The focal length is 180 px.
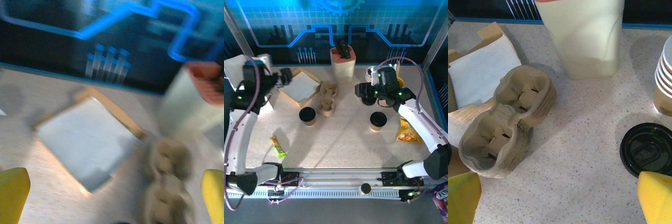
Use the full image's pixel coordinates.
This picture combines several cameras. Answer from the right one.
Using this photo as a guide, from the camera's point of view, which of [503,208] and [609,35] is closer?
[609,35]

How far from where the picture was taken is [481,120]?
338mm

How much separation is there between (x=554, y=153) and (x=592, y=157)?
0.250 ft

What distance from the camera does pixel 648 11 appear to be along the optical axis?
43.1 cm

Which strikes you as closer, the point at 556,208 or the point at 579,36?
the point at 579,36

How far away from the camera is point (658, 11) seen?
423mm

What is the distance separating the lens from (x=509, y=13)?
0.590m

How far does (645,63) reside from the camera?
397 millimetres

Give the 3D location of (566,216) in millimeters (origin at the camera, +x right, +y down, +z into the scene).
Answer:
(12, 179, 309)

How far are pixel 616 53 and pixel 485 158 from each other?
31.2 centimetres

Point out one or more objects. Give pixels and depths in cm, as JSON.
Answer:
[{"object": "loose lid", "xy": [652, 149], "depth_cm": 29.8}]

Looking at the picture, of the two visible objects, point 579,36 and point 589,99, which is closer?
point 579,36

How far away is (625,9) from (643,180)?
0.468 metres

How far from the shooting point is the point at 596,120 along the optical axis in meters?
0.370

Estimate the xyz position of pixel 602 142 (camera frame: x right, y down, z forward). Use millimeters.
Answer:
(80, 58, 348)

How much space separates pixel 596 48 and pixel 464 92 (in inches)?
14.42

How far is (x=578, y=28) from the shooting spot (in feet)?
0.931

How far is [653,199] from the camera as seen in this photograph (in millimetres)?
80
